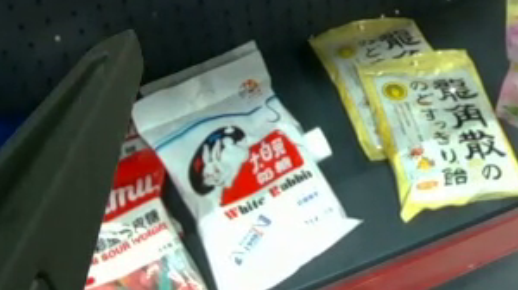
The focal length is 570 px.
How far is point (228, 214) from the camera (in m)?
0.50
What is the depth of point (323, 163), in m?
0.57
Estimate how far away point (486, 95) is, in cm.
60.9
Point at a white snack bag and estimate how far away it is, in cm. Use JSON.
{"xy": [220, 128], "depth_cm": 54.3}
